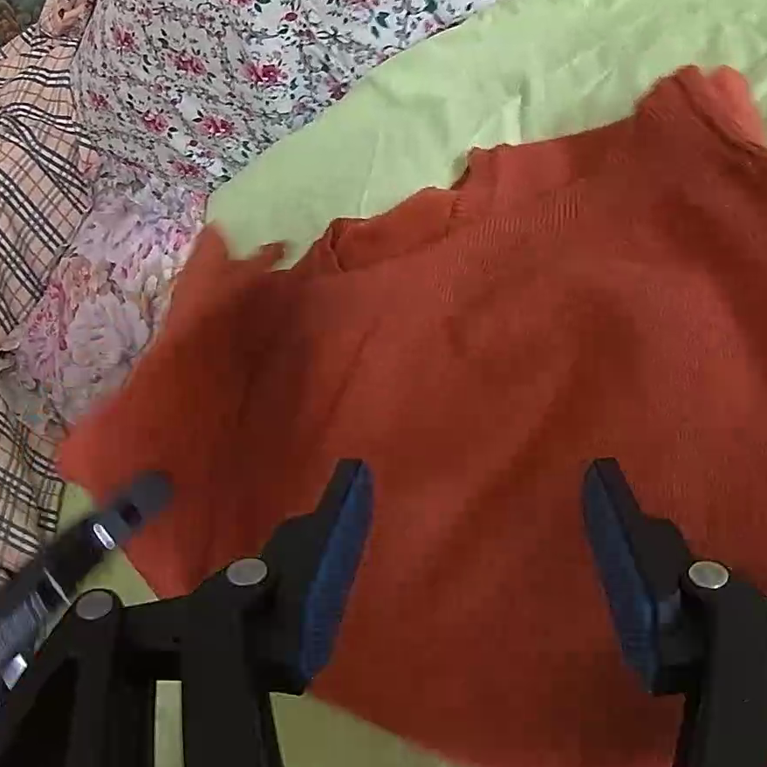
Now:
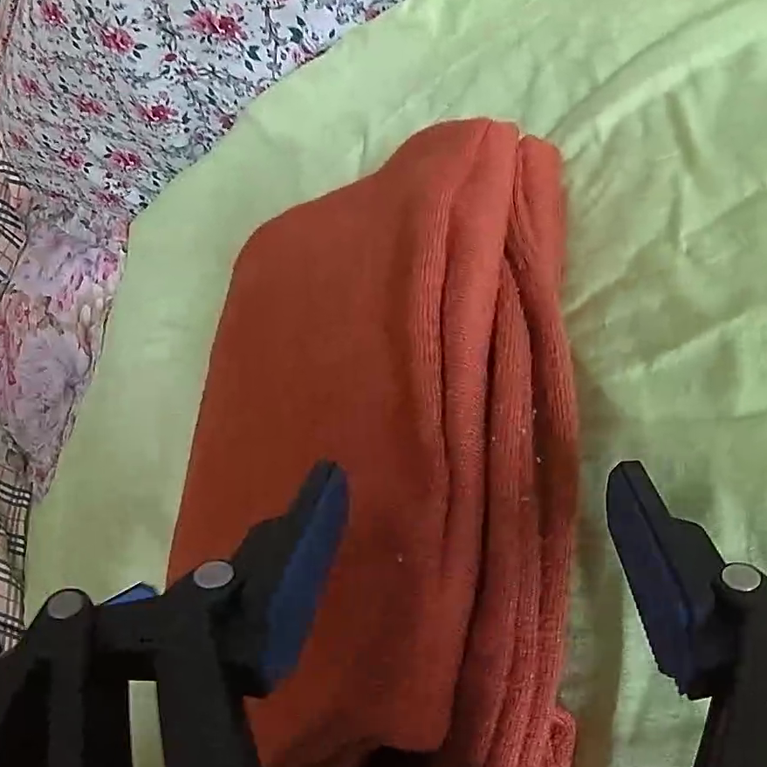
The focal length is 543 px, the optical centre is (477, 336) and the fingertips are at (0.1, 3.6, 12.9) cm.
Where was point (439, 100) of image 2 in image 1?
[610, 58]
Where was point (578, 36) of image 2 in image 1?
[753, 6]
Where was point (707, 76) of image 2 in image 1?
out of view
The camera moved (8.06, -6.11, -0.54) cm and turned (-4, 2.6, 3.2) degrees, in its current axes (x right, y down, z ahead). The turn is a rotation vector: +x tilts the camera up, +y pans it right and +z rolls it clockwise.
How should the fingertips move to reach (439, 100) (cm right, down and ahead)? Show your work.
In image 1: (610, 58)
Lens distortion: too large to triangulate
Estimated depth ≈ 29.1 cm
Right of the camera ≈ -2.2 cm
Down from the camera ≈ -13.6 cm
From the fingertips = (right, down, depth) − fingertips = (-2.2, -13.6, 29.1) − (0.1, 3.6, 12.9) = (-2.3, -17.2, 16.2) cm
Between the fingers? no
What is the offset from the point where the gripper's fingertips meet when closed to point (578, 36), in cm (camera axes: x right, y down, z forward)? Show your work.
In image 1: (753, 6)
Lens distortion: too large to triangulate
Estimated depth ≈ 22.8 cm
Right of the camera ≈ 4.9 cm
Down from the camera ≈ -14.4 cm
From the fingertips = (right, down, depth) − fingertips = (4.9, -14.4, 22.8) − (0.1, 3.6, 12.9) = (4.8, -18.0, 9.9) cm
Between the fingers? no
